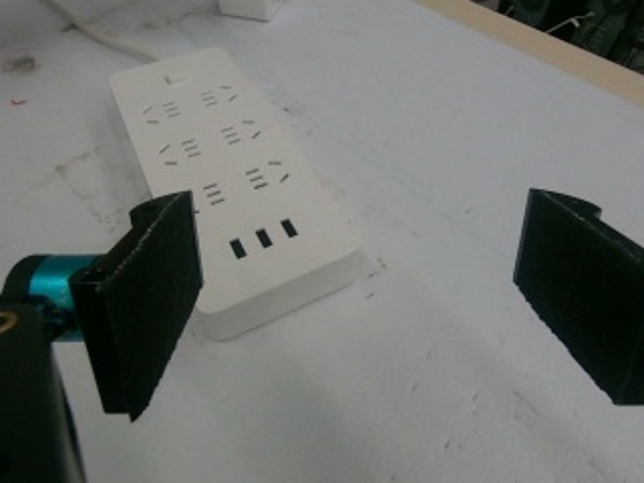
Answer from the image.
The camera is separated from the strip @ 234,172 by 24.8 cm.
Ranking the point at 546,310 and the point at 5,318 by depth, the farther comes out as the point at 546,310.
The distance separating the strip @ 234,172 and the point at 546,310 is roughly 18.7 cm.
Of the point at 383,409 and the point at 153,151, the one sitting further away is the point at 153,151.
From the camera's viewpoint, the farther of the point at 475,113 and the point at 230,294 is the point at 475,113.
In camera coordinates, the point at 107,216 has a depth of 26.7 cm.
